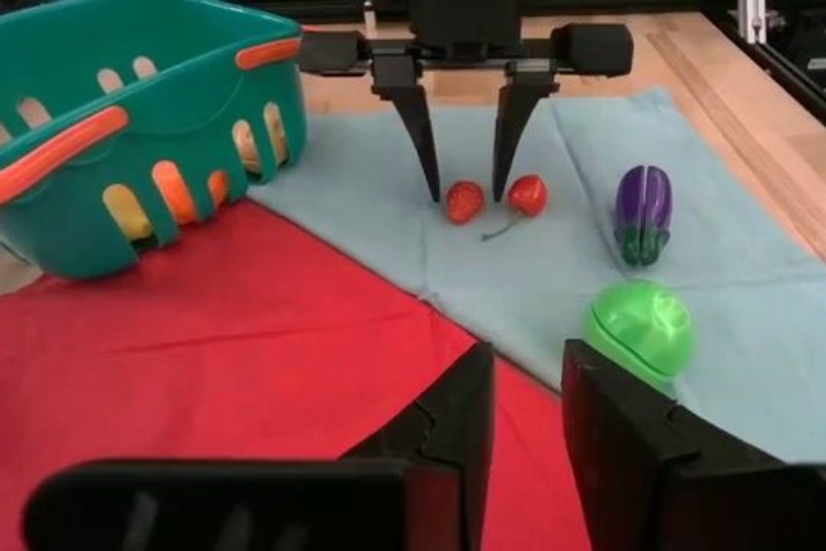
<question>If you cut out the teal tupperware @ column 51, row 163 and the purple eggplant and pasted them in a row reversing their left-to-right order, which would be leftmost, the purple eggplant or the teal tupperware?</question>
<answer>The purple eggplant</answer>
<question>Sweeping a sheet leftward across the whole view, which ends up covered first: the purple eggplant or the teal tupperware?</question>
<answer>The purple eggplant</answer>
